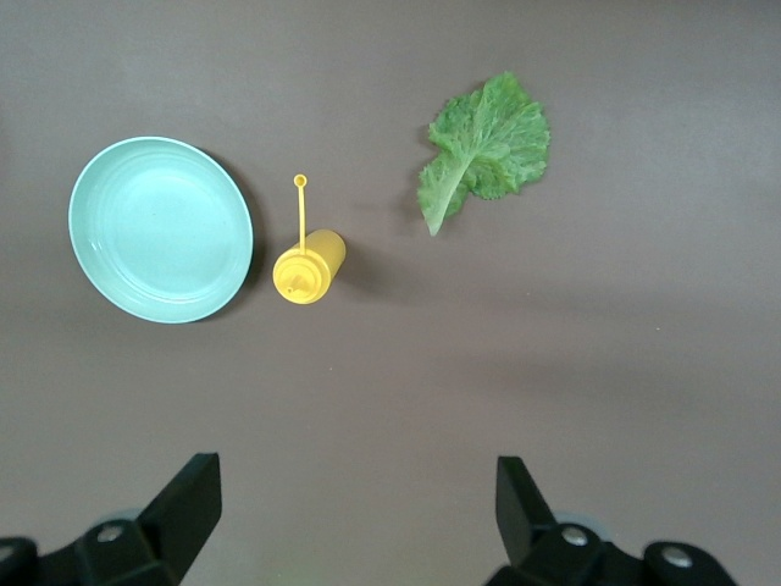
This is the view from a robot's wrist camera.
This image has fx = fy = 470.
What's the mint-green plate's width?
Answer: Approx. 19.9 cm
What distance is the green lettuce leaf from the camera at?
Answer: Approx. 47.3 cm
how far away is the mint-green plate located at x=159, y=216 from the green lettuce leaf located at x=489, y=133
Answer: Approx. 36.5 cm
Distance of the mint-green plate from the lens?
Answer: Approx. 51.6 cm
